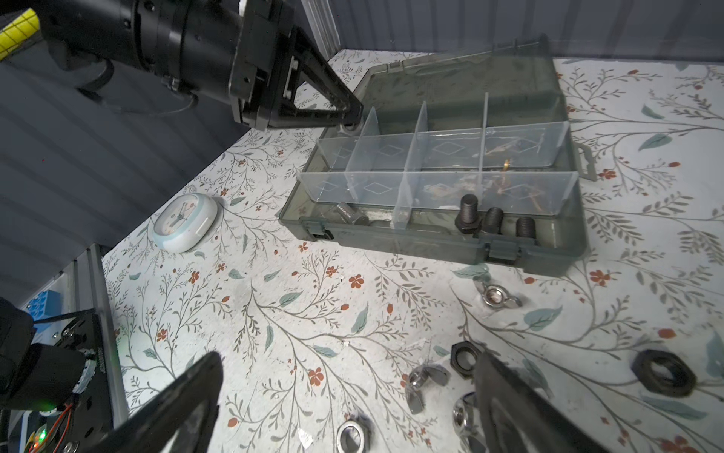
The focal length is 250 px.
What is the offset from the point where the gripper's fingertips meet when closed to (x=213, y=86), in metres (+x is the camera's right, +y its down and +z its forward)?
(-0.087, -0.131, 0.066)

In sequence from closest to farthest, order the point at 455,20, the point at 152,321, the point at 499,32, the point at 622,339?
the point at 622,339, the point at 152,321, the point at 499,32, the point at 455,20

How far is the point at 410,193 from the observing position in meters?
0.29

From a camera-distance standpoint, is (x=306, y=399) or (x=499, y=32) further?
(x=499, y=32)

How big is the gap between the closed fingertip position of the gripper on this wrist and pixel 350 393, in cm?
16.1

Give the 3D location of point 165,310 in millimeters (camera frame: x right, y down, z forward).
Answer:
(-261, 117, 359)

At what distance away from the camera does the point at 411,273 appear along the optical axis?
271mm

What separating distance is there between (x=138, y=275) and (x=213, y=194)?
6.81 inches

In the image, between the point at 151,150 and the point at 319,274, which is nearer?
the point at 319,274

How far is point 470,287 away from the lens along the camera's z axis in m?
0.24

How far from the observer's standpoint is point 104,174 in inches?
20.18

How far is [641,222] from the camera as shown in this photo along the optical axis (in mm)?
226

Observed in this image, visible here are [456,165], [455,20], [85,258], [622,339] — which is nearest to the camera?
[622,339]

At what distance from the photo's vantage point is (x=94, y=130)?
0.48 m

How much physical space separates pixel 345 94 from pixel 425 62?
375 millimetres

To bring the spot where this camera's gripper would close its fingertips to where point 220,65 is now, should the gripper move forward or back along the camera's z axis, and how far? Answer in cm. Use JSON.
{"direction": "forward", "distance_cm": 5.8}

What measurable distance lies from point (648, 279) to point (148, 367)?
1.694 ft

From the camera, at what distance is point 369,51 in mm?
616

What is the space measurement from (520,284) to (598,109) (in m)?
0.24

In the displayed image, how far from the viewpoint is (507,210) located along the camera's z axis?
0.26 meters

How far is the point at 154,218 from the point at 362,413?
0.53m

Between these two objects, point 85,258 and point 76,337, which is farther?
point 85,258

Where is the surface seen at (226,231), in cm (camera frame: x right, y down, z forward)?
(-20.1, 1.5, 41.2)

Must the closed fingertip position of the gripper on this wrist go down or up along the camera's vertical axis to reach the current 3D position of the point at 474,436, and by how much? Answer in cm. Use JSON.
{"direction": "down", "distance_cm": 9.6}

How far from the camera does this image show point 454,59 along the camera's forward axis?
465 millimetres

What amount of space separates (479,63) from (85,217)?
0.81 m

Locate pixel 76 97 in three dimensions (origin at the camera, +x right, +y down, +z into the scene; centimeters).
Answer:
(-48.2, -20.5, 44.5)
